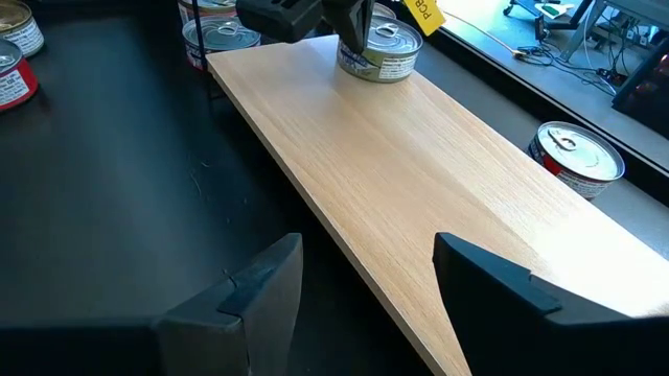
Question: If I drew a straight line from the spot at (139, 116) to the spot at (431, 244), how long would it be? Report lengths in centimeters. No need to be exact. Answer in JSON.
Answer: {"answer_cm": 30}

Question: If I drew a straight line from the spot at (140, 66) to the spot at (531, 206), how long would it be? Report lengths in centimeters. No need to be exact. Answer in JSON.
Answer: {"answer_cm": 42}

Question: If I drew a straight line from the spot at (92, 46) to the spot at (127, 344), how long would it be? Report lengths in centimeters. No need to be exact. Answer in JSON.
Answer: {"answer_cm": 49}

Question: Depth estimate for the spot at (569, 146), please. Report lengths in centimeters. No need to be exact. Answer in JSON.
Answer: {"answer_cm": 35}

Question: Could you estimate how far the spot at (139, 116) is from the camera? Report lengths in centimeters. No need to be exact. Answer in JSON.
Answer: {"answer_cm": 33}

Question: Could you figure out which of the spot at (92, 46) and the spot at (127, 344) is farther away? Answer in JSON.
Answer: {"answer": "spot at (92, 46)"}

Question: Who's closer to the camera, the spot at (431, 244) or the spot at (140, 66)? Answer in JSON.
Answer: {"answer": "spot at (431, 244)"}

